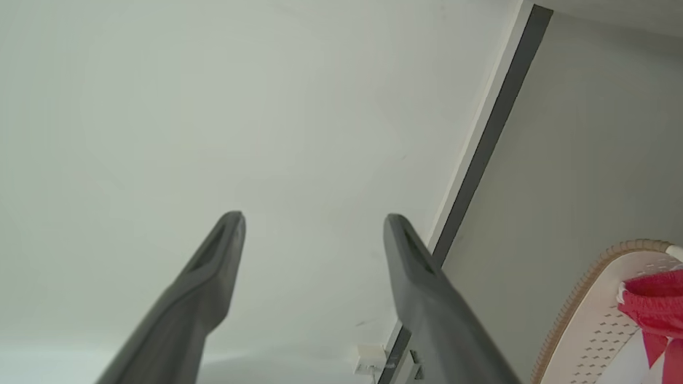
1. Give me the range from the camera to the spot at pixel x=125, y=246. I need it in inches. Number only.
30.4
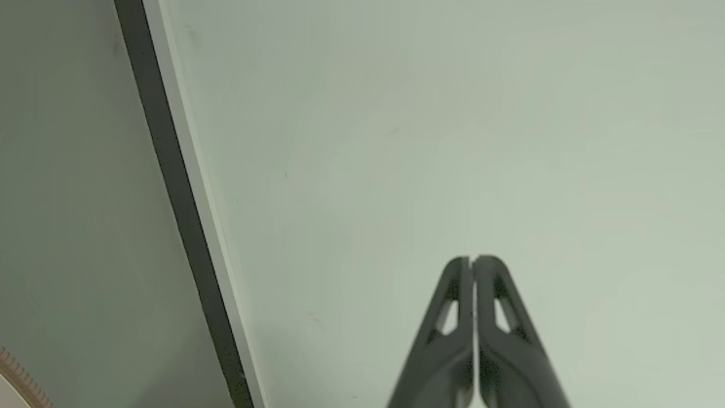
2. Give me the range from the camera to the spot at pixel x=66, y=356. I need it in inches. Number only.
25.5
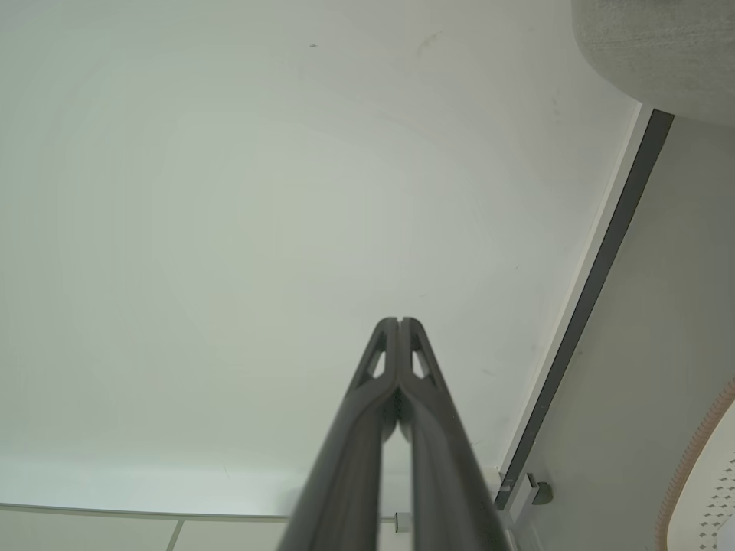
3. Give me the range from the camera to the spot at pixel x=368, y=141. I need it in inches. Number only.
24.7
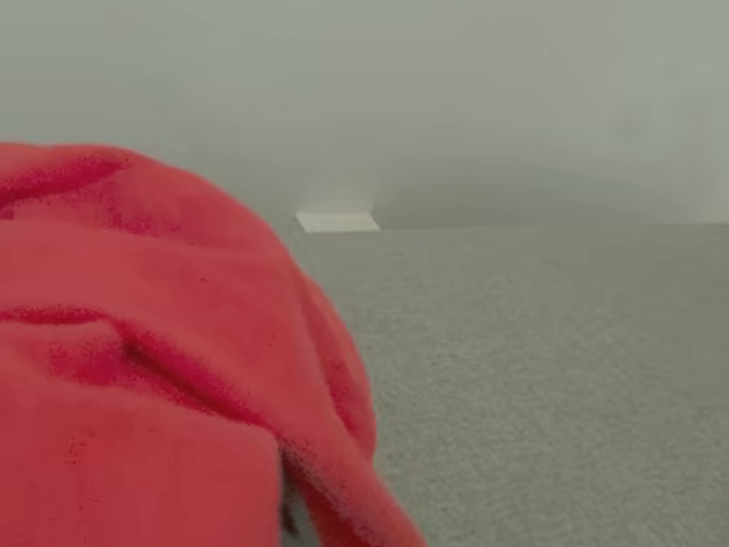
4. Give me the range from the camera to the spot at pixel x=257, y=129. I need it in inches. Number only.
21.5
